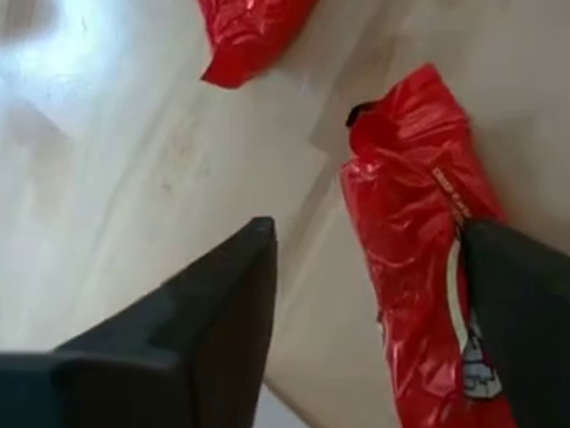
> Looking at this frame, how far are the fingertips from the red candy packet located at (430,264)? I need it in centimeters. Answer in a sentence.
Right now, the red candy packet located at (430,264) is 1.3 cm from the gripper tips.
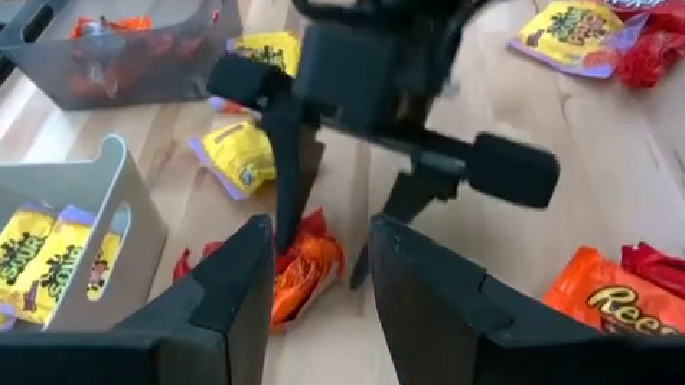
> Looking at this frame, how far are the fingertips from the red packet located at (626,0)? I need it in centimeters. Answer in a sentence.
Right now, the red packet located at (626,0) is 37.3 cm from the gripper tips.
